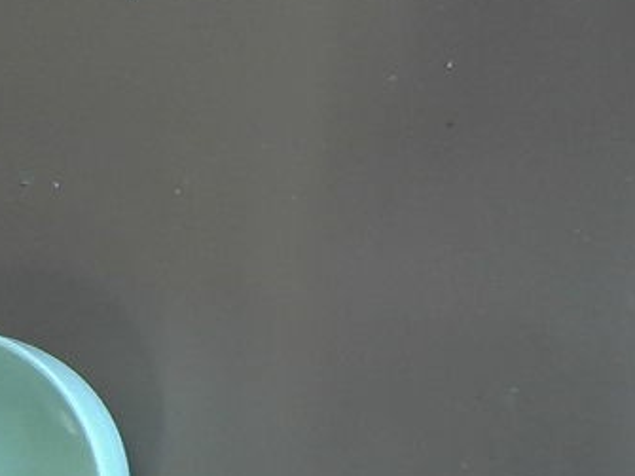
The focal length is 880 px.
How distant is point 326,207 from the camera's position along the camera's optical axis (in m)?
0.367

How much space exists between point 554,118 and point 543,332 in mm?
85

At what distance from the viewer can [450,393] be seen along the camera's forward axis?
0.348 m

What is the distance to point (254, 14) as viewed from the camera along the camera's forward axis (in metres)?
0.380

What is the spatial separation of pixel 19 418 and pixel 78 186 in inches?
4.07

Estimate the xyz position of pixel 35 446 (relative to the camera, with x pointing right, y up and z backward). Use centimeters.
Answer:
(-12.1, -9.0, -39.3)

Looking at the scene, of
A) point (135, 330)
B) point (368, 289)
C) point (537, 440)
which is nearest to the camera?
point (537, 440)

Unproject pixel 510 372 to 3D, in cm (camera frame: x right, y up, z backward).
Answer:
(7.6, -5.3, -34.2)

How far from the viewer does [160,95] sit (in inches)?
15.39

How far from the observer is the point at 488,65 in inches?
13.81

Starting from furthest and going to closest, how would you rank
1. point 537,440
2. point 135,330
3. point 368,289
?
1. point 135,330
2. point 368,289
3. point 537,440

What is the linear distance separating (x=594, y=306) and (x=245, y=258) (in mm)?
145

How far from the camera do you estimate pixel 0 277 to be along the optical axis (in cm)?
40.8

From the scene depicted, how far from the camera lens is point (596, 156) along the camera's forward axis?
1.106 ft

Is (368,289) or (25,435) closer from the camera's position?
(368,289)

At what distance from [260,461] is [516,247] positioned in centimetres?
13.8

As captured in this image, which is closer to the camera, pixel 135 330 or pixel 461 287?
pixel 461 287

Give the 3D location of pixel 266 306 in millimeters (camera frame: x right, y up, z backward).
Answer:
(-21, -29, -372)

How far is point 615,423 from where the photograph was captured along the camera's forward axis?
32.9 cm

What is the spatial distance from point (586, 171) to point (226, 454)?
188 millimetres

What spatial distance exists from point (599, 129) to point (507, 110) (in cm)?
3.8

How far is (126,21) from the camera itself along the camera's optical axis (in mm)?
397

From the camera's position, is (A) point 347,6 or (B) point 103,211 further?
(B) point 103,211
